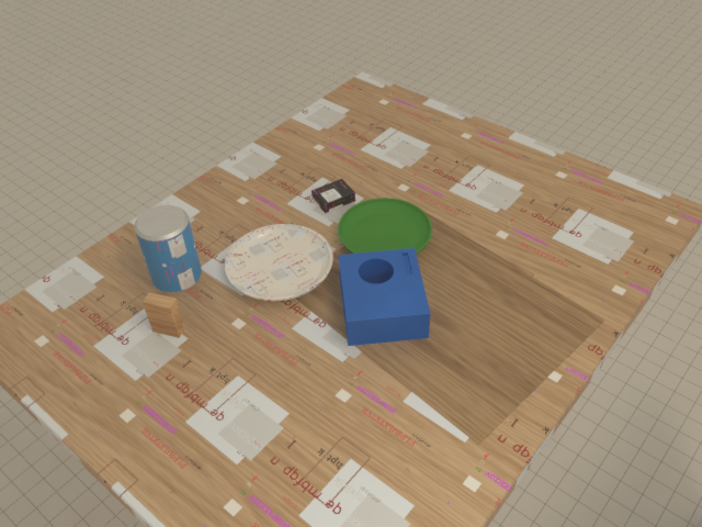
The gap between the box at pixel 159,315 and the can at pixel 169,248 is 5.3 centimeters.
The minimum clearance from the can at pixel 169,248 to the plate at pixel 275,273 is 3.7 centimeters.
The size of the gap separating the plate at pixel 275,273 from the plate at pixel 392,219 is 1.9 centimeters.
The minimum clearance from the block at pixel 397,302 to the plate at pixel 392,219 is 1.3 centimeters.
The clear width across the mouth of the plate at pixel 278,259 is 15.1 centimeters.
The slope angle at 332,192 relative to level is 0°.
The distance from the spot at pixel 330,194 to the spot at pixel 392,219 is 10.9 centimeters.
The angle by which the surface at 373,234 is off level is 0°.
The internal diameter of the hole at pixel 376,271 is 4.9 centimeters.
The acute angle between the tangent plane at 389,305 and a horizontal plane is 0°.
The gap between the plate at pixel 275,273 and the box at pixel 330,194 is 6.0 centimeters.
